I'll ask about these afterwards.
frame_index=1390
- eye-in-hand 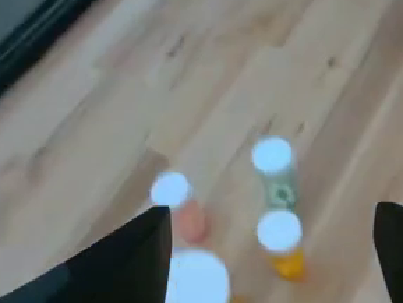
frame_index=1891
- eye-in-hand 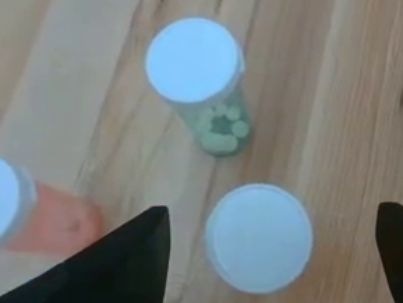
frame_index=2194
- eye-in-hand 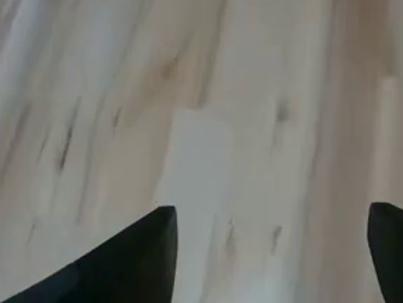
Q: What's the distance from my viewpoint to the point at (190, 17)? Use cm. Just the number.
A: 33.5
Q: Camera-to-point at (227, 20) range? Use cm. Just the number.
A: 32.2
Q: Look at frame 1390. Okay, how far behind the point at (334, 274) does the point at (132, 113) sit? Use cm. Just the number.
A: 12.9
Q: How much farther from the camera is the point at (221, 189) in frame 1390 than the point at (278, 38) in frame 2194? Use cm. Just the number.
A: 6.1
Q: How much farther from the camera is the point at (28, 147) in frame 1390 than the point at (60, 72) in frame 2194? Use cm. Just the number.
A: 8.1
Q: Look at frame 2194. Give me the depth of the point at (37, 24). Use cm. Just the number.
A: 39.2
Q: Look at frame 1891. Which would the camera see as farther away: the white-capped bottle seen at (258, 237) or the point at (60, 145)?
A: point at (60, 145)
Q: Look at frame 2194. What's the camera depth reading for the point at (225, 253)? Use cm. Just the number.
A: 26.3
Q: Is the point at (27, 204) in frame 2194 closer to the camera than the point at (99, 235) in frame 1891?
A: no
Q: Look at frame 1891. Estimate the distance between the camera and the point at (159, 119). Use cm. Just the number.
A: 19.1
